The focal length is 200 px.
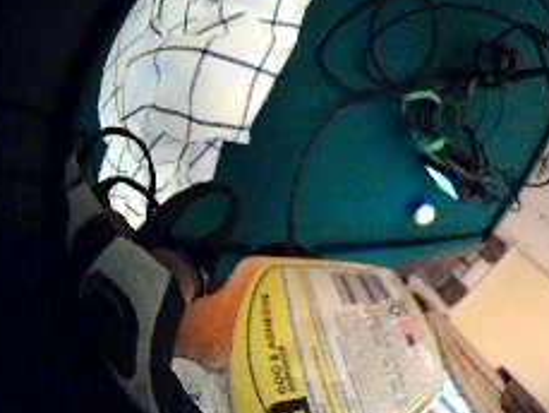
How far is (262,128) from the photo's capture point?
248 mm

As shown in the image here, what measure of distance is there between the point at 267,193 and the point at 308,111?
132 mm

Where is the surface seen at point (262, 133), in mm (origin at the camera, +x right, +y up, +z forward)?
(-21, 92, 252)

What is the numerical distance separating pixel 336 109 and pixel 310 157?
77mm

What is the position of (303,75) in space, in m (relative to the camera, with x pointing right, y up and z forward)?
(0.020, 0.157, 0.208)

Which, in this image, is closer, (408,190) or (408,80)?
(408,80)

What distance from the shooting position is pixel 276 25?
131mm

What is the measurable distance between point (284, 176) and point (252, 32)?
195mm

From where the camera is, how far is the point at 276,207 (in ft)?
1.057

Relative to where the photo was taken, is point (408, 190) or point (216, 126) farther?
point (408, 190)

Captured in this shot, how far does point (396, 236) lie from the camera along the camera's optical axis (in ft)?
1.314

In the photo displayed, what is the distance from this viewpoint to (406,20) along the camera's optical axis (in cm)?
14.3

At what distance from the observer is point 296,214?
13.28 inches

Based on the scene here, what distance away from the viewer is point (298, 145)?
26.3cm

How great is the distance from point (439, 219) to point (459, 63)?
40.8 cm

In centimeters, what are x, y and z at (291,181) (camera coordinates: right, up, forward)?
(2.5, 3.7, 29.6)

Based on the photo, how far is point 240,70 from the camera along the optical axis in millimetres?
150

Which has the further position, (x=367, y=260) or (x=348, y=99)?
(x=367, y=260)

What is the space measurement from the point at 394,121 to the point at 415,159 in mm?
98

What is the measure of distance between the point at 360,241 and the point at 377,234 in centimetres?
4.2

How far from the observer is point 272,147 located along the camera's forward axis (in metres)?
0.264
